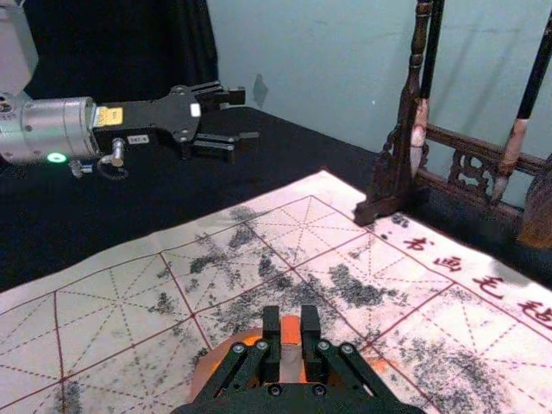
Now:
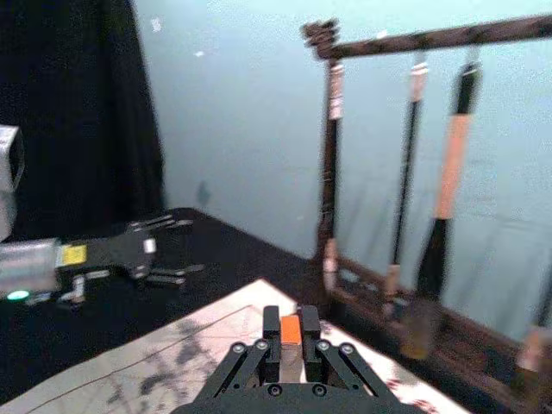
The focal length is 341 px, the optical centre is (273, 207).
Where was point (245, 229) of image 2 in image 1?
[306, 125]
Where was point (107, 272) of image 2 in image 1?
[148, 138]
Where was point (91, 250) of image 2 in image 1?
[129, 112]
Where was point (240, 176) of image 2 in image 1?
[302, 59]
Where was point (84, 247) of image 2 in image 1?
[121, 108]
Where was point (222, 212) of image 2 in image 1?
[281, 107]
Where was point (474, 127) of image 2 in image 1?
out of view
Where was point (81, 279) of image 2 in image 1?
[120, 142]
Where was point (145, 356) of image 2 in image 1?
[196, 238]
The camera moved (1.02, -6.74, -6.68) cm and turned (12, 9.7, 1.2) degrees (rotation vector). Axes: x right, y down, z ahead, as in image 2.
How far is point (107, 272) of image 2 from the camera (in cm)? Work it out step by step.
Same point in image 1: (148, 138)
Lens distortion: small
Corrected for the turn = (148, 138) rotated by (-12, -9.7, -1.2) degrees = (80, 211)
Disparity in y = 211 − 272 = -61 px
Pixels from centre = 211 − 207 = 4 px
Depth = (focal length × move down − pixels from centre × move ahead) / disparity = (341 × (-6.74) − 4 × (-6.68)) / (-61) = (-2298.34 − (-26.72)) / (-61) = -2271.62 / (-61) = 37.2 cm
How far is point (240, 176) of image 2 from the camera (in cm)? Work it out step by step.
Same point in image 1: (302, 59)
Lens distortion: small
Corrected for the turn = (302, 59) rotated by (-12, -9.7, -1.2) degrees = (242, 138)
Disparity in y = 138 − 176 = -38 px
Pixels from centre = 138 − 207 = -69 px
Depth = (focal length × move down − pixels from centre × move ahead) / disparity = (341 × (-6.74) − (-69) × (-6.68)) / (-38) = (-2298.34 − 460.92) / (-38) = -2759.26 / (-38) = 72.6 cm
